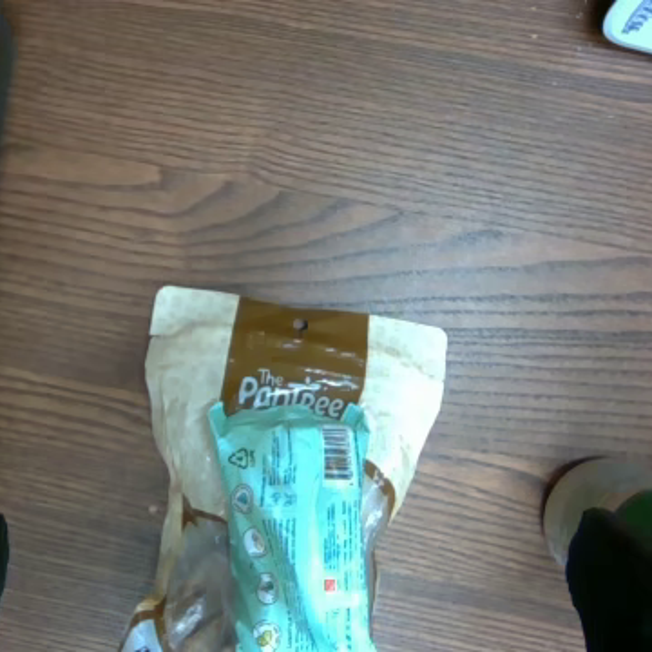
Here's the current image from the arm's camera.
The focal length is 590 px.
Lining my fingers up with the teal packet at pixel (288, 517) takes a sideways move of 0.004 m right.
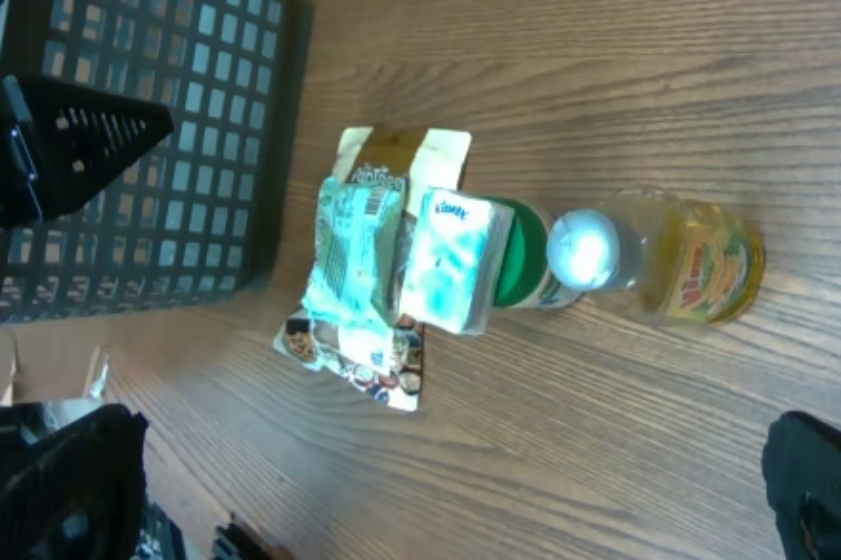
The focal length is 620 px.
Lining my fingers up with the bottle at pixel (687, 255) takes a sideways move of 0.091 m right.
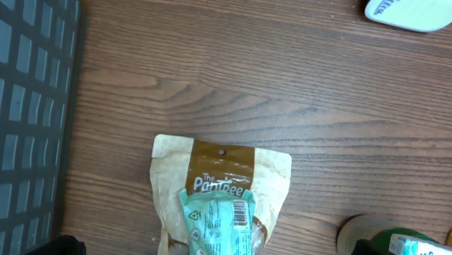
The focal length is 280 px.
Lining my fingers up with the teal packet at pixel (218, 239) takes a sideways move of 0.004 m right.
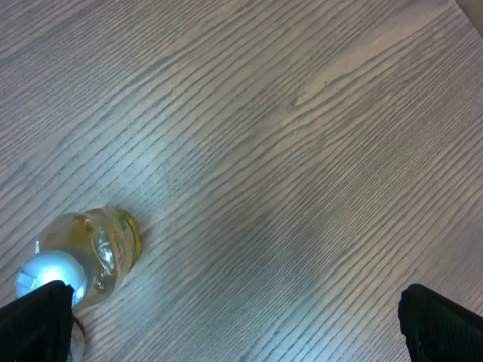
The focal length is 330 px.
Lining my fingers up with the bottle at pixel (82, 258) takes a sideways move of 0.084 m left.
